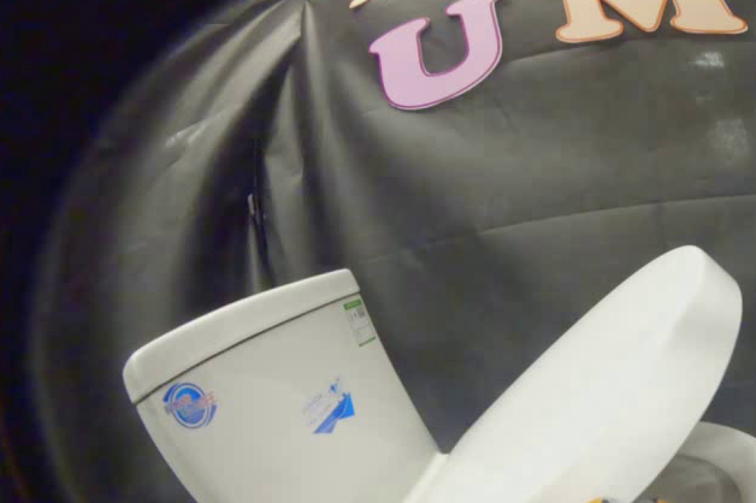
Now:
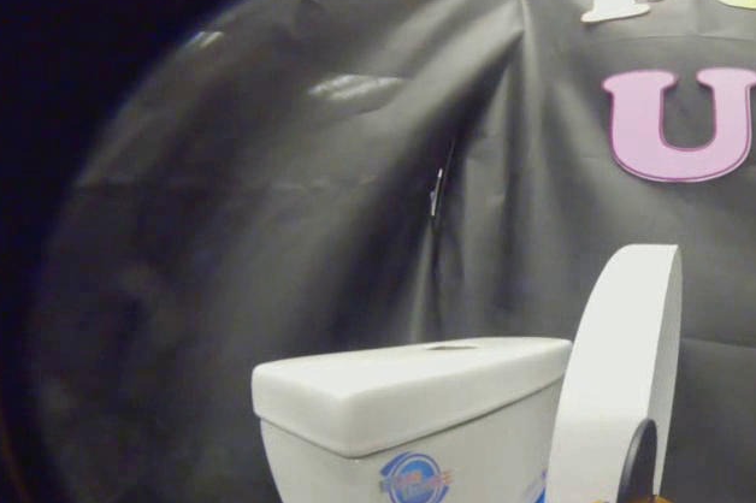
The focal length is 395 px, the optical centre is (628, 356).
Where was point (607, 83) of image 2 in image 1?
[372, 47]
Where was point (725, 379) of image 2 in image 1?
[539, 255]
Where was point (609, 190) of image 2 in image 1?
[392, 130]
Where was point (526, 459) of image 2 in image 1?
[298, 376]
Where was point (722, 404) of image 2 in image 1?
[548, 286]
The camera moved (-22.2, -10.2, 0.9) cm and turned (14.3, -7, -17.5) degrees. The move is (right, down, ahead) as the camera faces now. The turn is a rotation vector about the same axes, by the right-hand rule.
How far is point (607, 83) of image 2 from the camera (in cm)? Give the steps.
Same point in image 1: (372, 47)
Lens distortion: too large to triangulate
Depth by eye ≈ 72.0 cm
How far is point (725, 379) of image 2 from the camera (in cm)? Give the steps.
Same point in image 1: (539, 255)
Lens distortion: too large to triangulate
Depth by eye ≈ 74.5 cm
